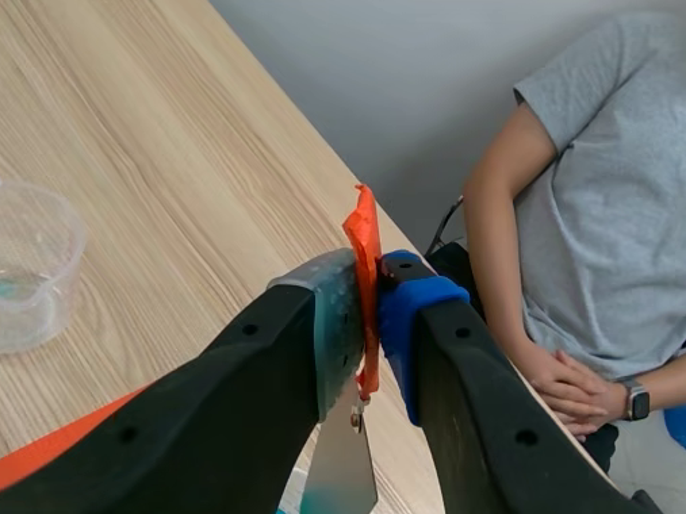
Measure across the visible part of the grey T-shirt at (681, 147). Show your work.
Actual size ≈ 50.7 cm
Edges: (681, 19), (681, 344)
Apparent size = 344 - 19 = 325 px
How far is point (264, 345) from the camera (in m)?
0.084
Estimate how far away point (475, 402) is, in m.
0.073
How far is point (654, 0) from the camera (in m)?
0.839
